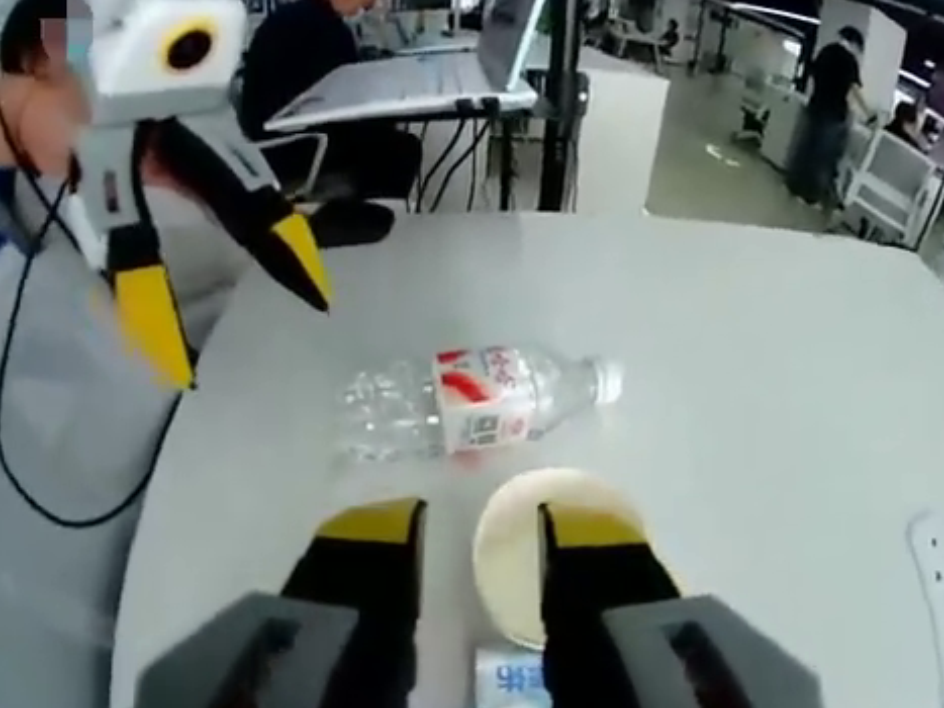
Give your best guess for how wide the bottle is. [centimeters] A rough figure will do. Format: JSON

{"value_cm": 6}

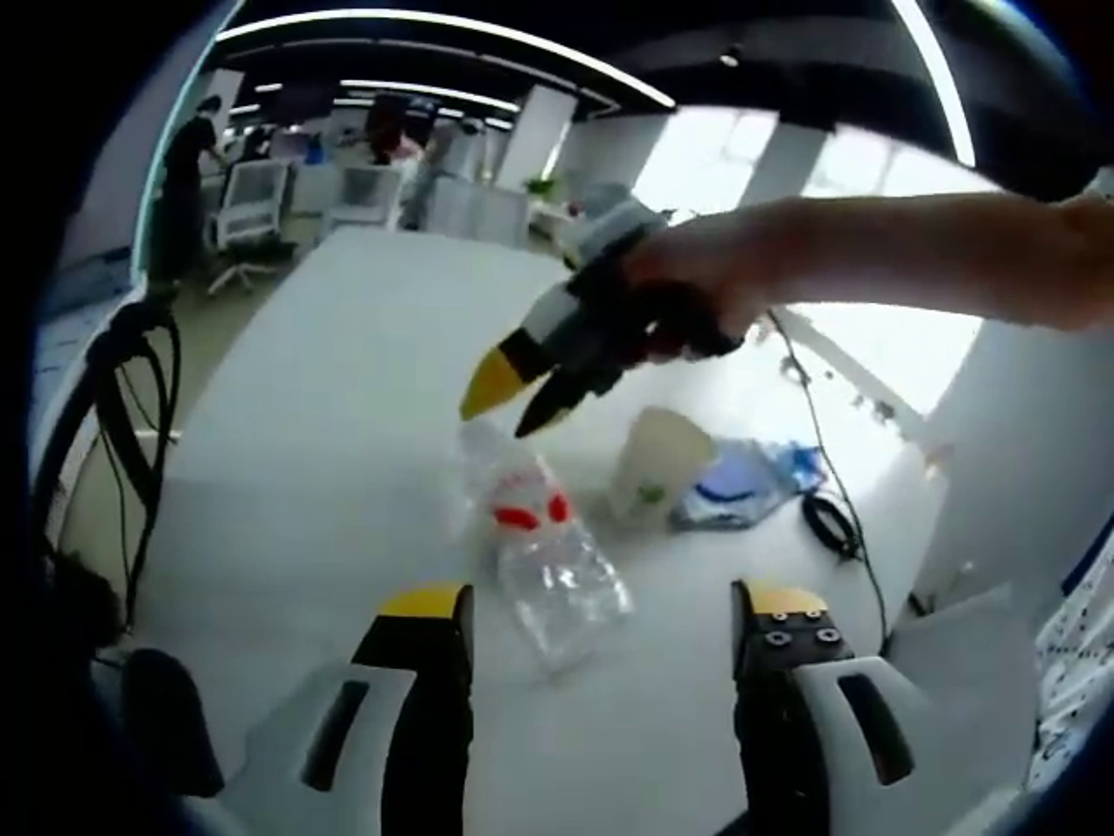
Give your best guess for how wide the pale paper cup is. [centimeters] A rough figure will do. Format: JSON

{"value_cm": 6}

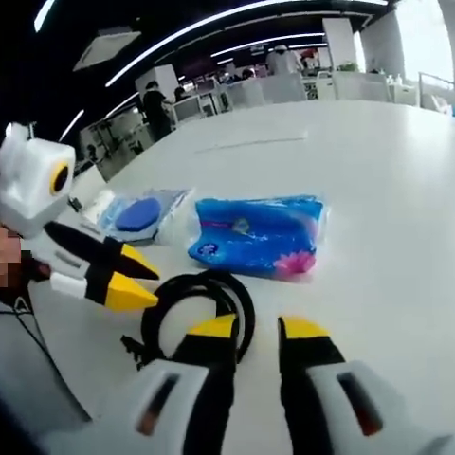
Give your best guess for how wide the blue tissue pack at <266, 237> is. [centimeters] A rough figure will do. Format: JSON

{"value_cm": 8}

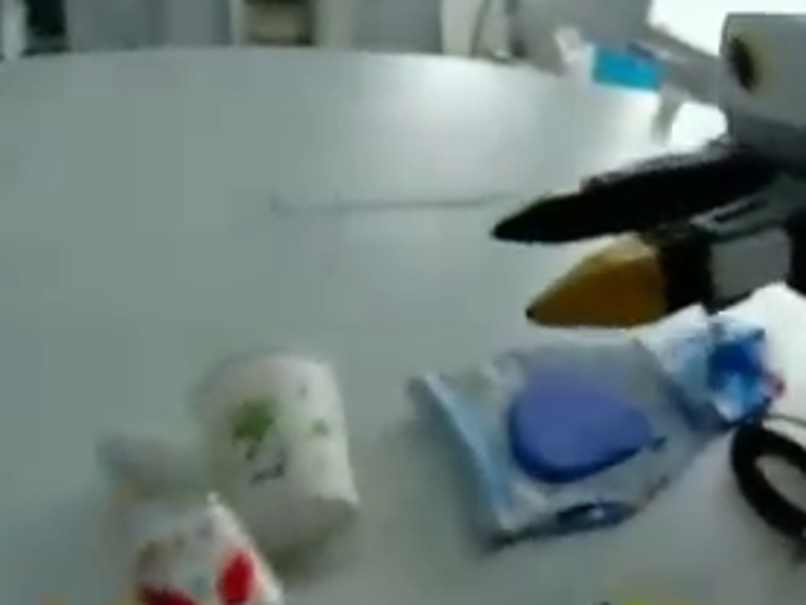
Give your best guess for how wide the paper cup at <272, 414> is. [centimeters] A rough figure will do. Format: JSON

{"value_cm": 6}

